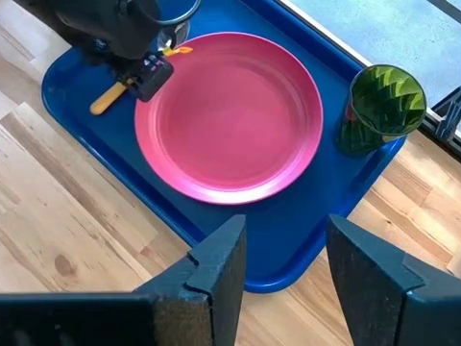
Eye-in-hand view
What's the left-right and up-down distance between where the gripper is pointing and the handle at [106, 96] in millimeters?

left: 234 mm / up: 3 mm

How far does the hand need to go straight ahead to be even with the handle at [106, 96] in millimeters?

361 mm

